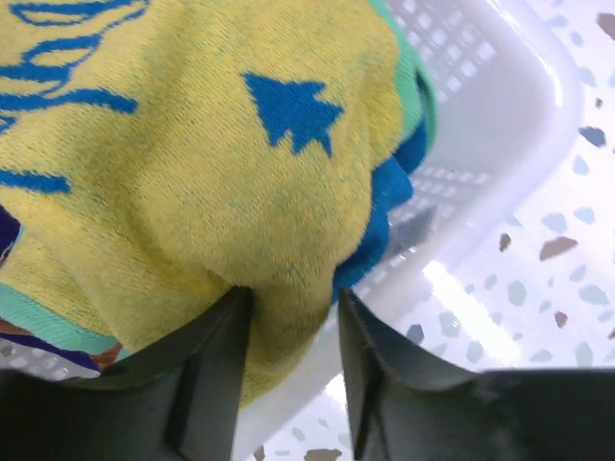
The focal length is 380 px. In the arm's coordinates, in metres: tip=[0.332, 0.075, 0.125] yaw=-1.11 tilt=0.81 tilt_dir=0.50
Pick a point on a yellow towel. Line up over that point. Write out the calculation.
Yellow towel: at (193, 146)
Where the gripper would land: (293, 295)
Offset right in the picture ≈ -0.031 m
Offset up in the picture ≈ 0.053 m
Picture right, in the arm's axes = (cos(yaw), sin(yaw)) = (cos(-1.11), sin(-1.11)) = (0.445, -0.896)
Picture up, in the arm's axes = (-sin(yaw), cos(yaw)) = (0.896, 0.445)
Move = offset right × picture right + offset up × picture up = -0.031 × (0.445, -0.896) + 0.053 × (0.896, 0.445) = (0.034, 0.051) m
New position = tip + move = (0.332, 0.075) + (0.034, 0.051) = (0.366, 0.126) m
Length of the move = √(0.034² + 0.051²) = 0.061 m
Lined up before moving (within 0.02 m)? 0.061 ≥ 0.02, so no
